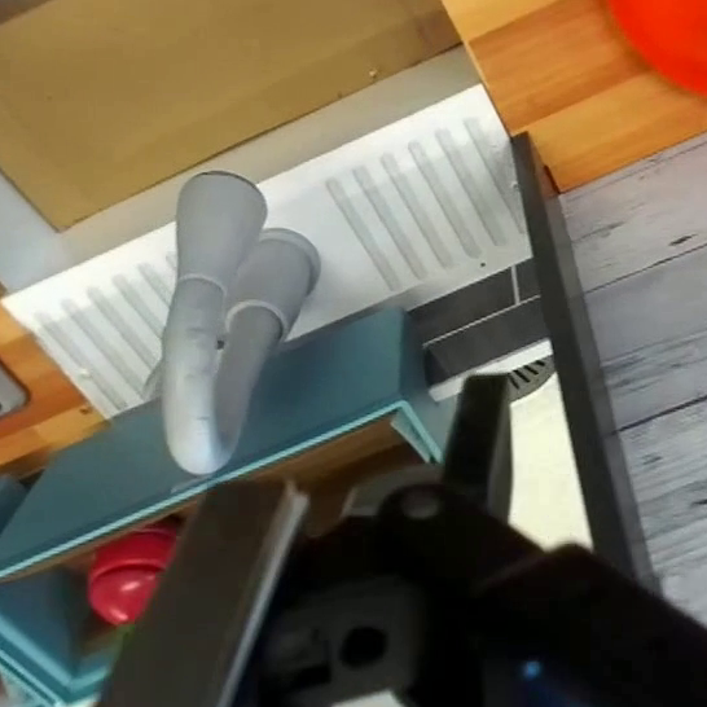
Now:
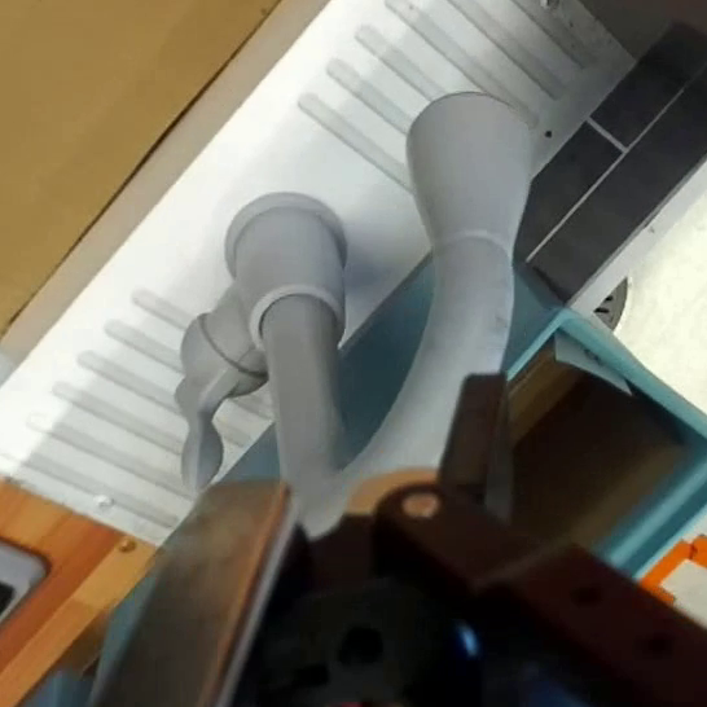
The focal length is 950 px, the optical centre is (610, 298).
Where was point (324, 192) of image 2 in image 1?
[318, 242]
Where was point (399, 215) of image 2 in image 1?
[360, 273]
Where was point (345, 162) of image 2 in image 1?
[340, 229]
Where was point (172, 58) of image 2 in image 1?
[265, 103]
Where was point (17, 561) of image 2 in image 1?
[11, 388]
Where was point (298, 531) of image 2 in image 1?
on the gripper
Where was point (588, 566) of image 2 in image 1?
on the gripper
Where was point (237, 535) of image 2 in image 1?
on the gripper
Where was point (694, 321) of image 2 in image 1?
hidden
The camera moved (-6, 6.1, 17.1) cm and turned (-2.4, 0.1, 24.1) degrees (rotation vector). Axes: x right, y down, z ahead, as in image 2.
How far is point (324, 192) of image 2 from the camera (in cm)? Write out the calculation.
Same point in image 1: (318, 242)
Lens distortion: small
Corrected for the turn = (318, 242) rotated by (2.4, -0.1, -24.1) degrees = (310, 328)
Disparity in y = 328 - 192 = 136 px
Pixels from centre = 328 - 298 = 30 px
Depth = (focal length * move down - pixels from centre * move ahead) / disparity = (950 * 6.1 - 30 * 17.1) / 136 = (5795 - 513) / 136 = 5282 / 136 = 38.8 cm
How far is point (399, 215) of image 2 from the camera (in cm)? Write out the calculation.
Same point in image 1: (360, 273)
Lens distortion: small
Corrected for the turn = (360, 273) rotated by (2.4, -0.1, -24.1) degrees = (362, 339)
Disparity in y = 339 - 215 = 124 px
Pixels from centre = 339 - 298 = 41 px
Depth = (focal length * move down - pixels from centre * move ahead) / disparity = (950 * 6.1 - 41 * 17.1) / 124 = (5795 - 701.1) / 124 = 5093.9 / 124 = 41.1 cm
